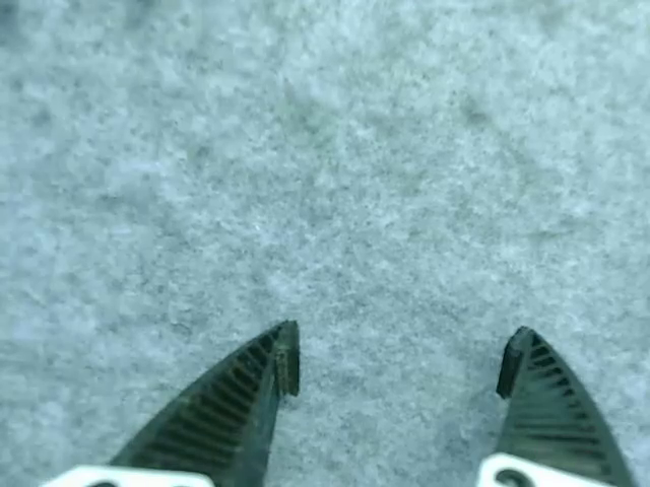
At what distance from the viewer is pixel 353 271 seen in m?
0.12

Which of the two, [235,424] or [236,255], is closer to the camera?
[235,424]

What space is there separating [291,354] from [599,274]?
88 millimetres

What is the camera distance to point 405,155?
0.405 ft

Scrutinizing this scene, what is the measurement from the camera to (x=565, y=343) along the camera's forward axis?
0.419 ft

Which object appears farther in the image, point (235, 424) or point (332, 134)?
point (332, 134)

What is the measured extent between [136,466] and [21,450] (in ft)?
0.22

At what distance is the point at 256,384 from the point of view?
0.10 m

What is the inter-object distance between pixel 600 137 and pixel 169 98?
117mm

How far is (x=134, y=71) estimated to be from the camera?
119 millimetres

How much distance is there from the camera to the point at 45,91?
118 mm

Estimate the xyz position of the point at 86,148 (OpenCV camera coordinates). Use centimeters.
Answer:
(-6.4, -2.5, 11.8)

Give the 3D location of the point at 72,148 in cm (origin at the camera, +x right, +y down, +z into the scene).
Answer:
(-6.7, -2.5, 11.8)

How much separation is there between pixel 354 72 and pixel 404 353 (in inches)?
3.02

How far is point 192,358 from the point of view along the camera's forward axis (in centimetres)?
12.0

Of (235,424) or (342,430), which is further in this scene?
(342,430)

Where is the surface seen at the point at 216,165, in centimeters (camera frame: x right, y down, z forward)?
(-3.1, -2.1, 12.0)

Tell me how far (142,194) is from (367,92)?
0.07m

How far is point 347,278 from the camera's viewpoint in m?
0.12

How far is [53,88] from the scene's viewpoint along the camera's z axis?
11.8 cm

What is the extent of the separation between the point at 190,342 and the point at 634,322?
4.83 inches
